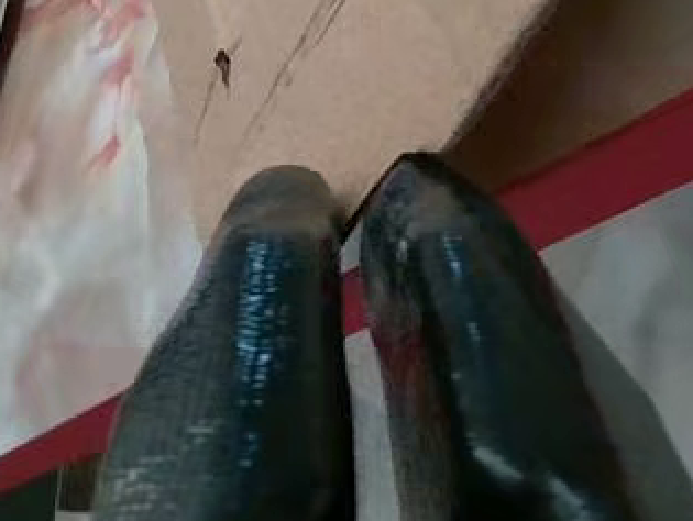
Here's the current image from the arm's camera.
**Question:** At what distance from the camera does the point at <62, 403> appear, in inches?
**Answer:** 8.5 in

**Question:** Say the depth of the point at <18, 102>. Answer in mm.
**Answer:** 306 mm

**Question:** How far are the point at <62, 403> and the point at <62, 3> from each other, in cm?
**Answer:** 14.4 cm

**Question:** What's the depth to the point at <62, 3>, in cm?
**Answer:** 29.0 cm

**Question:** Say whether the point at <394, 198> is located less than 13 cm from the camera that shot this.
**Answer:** Yes

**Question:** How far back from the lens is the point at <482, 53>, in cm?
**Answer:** 9.4 cm

